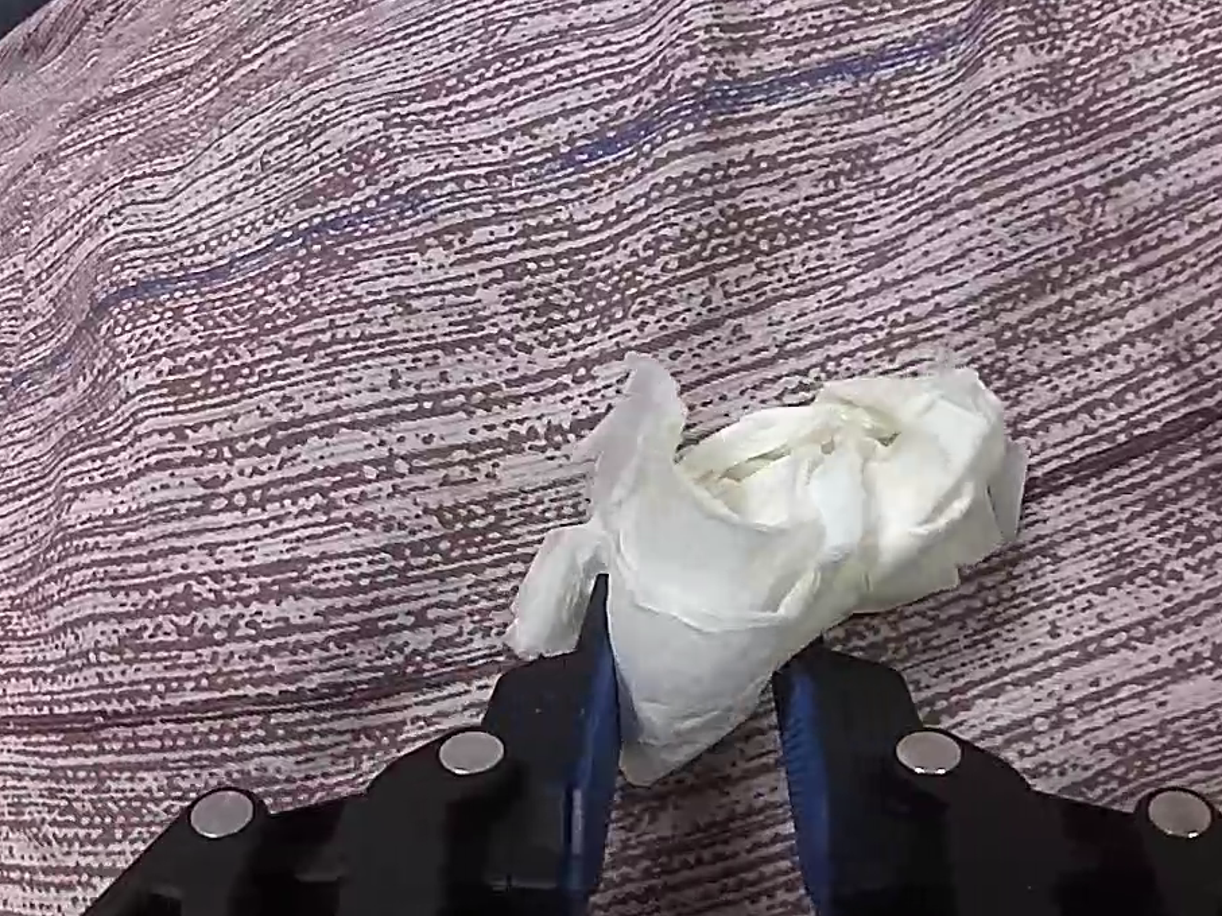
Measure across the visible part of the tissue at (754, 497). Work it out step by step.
Physical size ≈ 7.6 cm
Edge pixels: (521, 652), (948, 369)
Size in the image = √((948 - 521)² + (652 - 369)²) = 512 px
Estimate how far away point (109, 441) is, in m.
0.130
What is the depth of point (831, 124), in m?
0.140
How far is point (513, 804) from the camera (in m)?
0.073
